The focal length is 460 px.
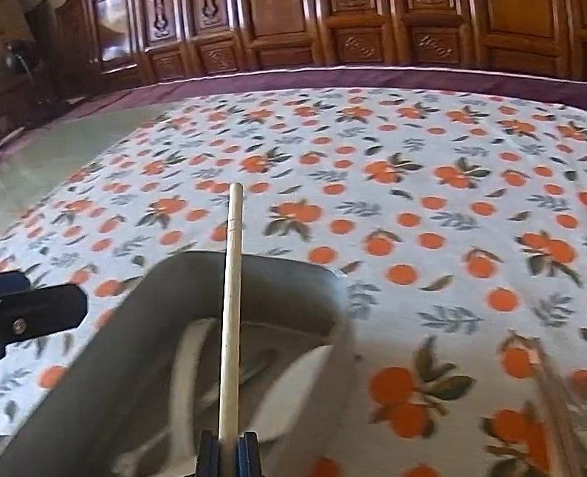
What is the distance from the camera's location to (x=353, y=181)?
16.43 inches

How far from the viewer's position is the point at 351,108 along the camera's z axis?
0.589 m

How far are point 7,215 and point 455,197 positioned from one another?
21.90 inches

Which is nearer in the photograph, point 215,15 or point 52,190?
point 52,190

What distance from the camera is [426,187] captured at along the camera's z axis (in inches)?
15.45

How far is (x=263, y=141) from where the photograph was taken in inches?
21.22

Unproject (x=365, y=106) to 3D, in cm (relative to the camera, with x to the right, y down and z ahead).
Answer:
(9.9, -17.9, 59.1)

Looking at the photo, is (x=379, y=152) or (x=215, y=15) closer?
(x=379, y=152)

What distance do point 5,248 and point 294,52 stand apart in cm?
110.6

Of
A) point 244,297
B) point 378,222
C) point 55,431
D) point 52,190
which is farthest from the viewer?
point 52,190

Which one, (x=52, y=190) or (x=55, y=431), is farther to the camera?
(x=52, y=190)

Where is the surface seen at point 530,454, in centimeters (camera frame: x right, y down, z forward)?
(11.9, 9.5, 18.0)

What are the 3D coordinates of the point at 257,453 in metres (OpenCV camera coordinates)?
(-0.008, 0.052, 0.102)

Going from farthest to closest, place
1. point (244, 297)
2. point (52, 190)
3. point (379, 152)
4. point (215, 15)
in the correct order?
1. point (215, 15)
2. point (52, 190)
3. point (379, 152)
4. point (244, 297)

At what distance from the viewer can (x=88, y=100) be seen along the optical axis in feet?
5.584

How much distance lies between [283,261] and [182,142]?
1.349 feet

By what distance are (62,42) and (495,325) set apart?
208.6 cm

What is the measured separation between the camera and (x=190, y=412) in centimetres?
20.7

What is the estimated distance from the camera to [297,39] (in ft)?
4.312

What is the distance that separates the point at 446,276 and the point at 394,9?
43.67 inches

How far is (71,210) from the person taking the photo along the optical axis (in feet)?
1.639

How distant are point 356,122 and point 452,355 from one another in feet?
1.207

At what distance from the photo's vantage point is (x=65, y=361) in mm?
282
